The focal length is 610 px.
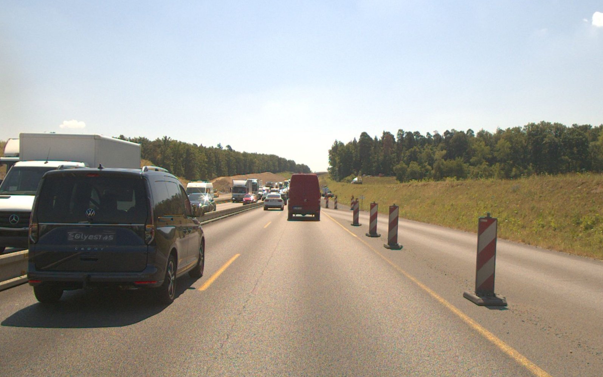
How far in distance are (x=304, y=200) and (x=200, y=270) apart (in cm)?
2401

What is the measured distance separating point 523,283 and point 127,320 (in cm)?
694

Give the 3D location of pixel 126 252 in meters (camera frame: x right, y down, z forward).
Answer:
(-1.97, 0.69, 6.91)

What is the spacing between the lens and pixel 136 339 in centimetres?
639

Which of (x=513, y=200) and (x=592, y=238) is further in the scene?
(x=513, y=200)

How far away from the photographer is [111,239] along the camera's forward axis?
273 inches

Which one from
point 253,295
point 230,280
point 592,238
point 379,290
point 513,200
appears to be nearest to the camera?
point 253,295

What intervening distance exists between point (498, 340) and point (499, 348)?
22cm

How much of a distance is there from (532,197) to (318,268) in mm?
23824

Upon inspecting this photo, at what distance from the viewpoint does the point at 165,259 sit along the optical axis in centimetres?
800

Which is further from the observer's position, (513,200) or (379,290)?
(513,200)

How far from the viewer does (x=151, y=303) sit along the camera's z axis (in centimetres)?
729

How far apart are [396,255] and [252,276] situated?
18.0 ft

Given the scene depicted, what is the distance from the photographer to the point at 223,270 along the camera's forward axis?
39.5 ft

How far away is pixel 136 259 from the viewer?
6.92 metres

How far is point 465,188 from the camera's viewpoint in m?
49.6

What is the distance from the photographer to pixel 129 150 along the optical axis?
19.3 m

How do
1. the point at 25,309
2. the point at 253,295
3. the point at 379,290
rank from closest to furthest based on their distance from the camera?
the point at 25,309 → the point at 253,295 → the point at 379,290

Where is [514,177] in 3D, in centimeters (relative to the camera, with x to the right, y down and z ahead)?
(1521, -75, 4332)

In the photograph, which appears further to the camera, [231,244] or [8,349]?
[231,244]

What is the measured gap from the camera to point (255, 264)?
1331cm

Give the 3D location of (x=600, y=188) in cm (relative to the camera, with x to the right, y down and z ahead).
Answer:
(1335, -2, 2697)

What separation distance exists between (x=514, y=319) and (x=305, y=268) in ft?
18.5
